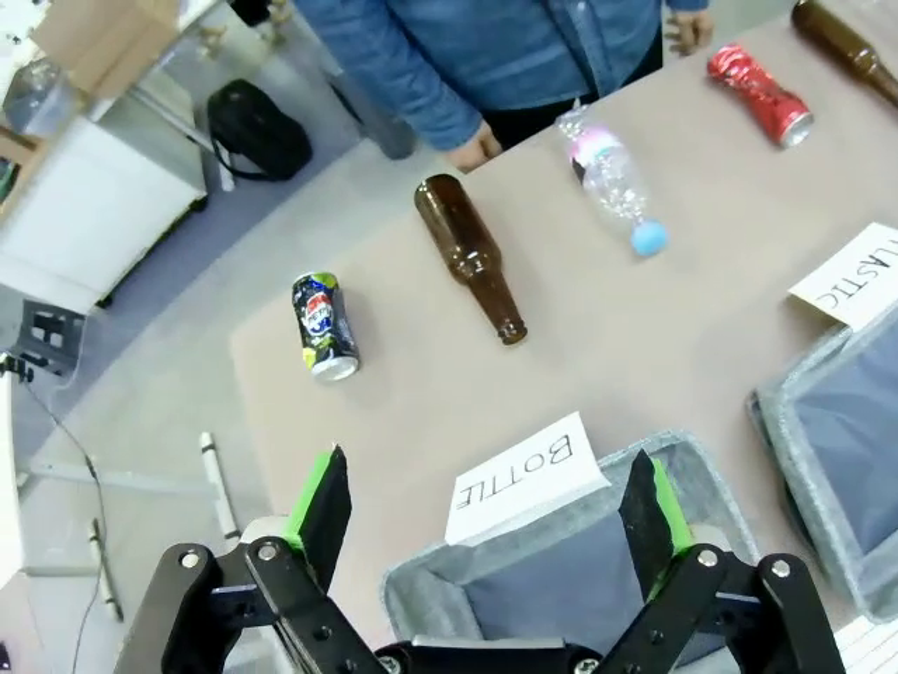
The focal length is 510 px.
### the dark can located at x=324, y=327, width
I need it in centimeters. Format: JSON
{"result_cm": 5}

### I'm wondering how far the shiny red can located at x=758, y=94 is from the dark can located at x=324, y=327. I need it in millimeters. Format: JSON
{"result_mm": 518}

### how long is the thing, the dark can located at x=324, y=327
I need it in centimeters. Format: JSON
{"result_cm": 12}

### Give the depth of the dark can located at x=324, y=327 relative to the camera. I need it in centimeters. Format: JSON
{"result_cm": 52}

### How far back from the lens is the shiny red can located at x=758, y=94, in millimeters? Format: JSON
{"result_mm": 411}

